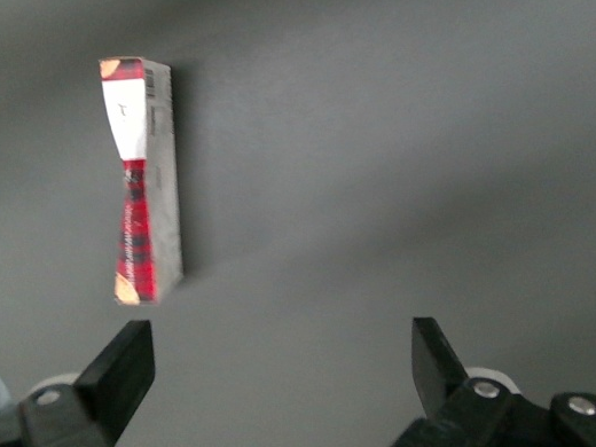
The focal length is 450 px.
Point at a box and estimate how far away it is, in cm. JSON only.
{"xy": [136, 85], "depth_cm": 41.2}
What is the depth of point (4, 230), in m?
0.53
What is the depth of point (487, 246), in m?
0.48
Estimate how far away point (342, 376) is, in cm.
51.8
